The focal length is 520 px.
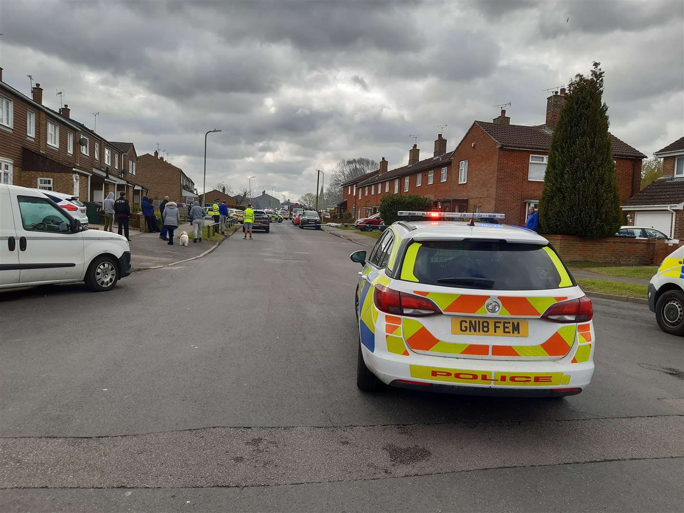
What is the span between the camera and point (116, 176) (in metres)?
44.2

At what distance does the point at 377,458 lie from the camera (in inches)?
138

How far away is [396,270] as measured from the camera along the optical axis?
425 centimetres

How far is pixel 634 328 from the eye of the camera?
27.3ft

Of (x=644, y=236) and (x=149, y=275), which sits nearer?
(x=149, y=275)

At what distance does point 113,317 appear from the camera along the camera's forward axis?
752 centimetres

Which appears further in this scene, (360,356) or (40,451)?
(360,356)

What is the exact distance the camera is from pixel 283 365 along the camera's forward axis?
5480mm

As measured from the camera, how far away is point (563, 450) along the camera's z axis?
148 inches

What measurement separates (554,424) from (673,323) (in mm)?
4969

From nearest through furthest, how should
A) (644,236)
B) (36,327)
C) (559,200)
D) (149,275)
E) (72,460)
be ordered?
(72,460), (36,327), (149,275), (559,200), (644,236)

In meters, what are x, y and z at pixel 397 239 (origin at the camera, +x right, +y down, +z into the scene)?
(0.51, -0.16, 4.80)

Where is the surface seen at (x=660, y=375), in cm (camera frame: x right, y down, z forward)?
(351, 131, 577)

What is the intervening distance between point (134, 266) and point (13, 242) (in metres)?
5.06

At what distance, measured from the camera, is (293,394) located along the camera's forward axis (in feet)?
15.3

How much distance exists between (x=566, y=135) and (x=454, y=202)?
670 inches

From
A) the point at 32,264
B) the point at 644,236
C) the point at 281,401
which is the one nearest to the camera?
the point at 281,401

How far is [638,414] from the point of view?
4.50 meters

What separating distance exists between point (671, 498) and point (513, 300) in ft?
4.96

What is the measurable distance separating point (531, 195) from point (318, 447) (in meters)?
28.2

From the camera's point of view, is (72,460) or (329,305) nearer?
(72,460)

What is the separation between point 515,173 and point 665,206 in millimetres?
7427

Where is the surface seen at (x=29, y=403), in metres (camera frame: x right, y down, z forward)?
(-2.52, 1.19, 4.22)
